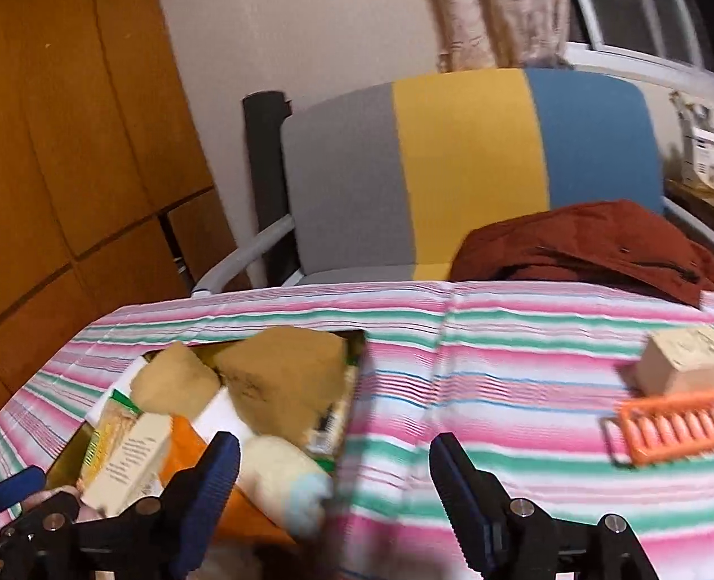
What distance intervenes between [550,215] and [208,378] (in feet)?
1.705

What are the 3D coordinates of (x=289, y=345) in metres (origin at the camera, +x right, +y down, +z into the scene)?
(-0.047, 0.038, 0.237)

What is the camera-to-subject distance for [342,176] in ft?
3.208

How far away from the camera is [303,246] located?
42.88 inches

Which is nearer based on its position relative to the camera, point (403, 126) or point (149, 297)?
point (403, 126)

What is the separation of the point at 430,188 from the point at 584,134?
0.469 meters

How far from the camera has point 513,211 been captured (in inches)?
32.60

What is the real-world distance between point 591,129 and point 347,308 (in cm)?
82.8

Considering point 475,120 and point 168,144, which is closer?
point 475,120

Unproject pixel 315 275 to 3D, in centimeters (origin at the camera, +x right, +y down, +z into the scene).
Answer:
(-13.1, -4.8, 109.5)

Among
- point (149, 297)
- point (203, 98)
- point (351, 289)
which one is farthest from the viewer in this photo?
point (203, 98)

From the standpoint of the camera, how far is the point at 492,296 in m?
0.382

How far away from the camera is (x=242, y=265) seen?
33.07 inches

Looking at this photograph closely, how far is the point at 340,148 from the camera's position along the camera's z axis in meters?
0.961

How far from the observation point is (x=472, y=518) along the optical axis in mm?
67

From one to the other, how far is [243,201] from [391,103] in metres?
0.830

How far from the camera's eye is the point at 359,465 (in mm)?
220

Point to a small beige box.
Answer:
(684, 365)
